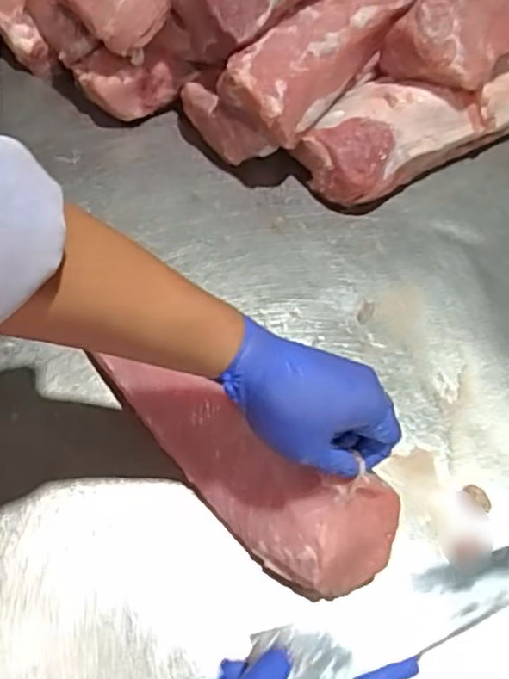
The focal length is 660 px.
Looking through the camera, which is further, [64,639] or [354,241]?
[354,241]

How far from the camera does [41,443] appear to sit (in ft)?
1.813

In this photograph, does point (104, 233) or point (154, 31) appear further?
point (154, 31)

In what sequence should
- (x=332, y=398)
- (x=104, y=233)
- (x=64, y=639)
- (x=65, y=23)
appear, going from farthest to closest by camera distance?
1. (x=65, y=23)
2. (x=64, y=639)
3. (x=332, y=398)
4. (x=104, y=233)

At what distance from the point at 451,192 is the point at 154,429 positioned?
1.377 feet

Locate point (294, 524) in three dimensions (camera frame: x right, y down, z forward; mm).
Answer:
(27, 134, 488)

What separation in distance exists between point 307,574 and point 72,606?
0.585 feet

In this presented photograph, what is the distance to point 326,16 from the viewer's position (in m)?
0.690

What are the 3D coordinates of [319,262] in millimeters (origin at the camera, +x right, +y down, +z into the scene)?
(63, -77, 668)

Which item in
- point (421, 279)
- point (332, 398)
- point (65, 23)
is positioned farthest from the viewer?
point (65, 23)

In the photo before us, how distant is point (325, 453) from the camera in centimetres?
43.9

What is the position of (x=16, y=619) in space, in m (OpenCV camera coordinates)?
(-0.179, 0.210, 0.485)

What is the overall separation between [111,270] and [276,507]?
0.226m

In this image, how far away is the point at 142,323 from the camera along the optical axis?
1.269 feet

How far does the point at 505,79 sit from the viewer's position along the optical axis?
0.741m

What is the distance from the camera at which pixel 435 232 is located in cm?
69.3

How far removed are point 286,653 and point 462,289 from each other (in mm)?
390

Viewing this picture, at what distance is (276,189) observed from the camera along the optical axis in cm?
72.0

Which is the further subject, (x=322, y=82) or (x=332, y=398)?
(x=322, y=82)

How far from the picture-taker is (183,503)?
1.766 ft

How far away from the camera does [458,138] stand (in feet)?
2.332

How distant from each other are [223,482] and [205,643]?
0.115 m

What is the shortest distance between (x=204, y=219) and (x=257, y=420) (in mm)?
318
